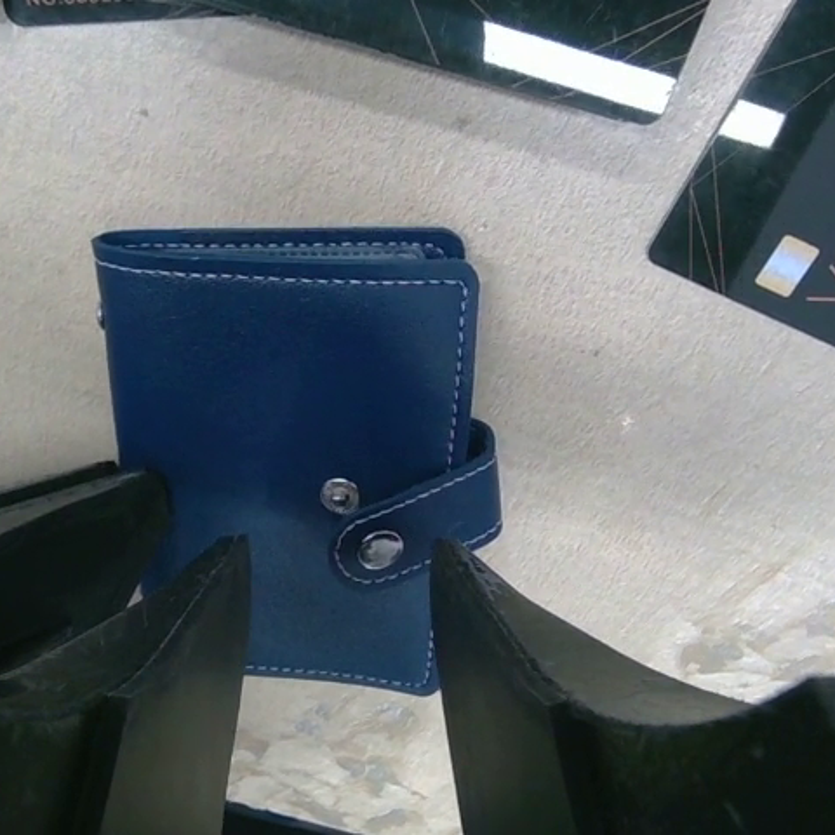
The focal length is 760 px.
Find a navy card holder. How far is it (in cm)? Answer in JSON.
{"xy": [291, 331], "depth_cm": 14.7}
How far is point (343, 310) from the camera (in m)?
0.145
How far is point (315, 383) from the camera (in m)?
0.152
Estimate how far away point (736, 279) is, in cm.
15.5
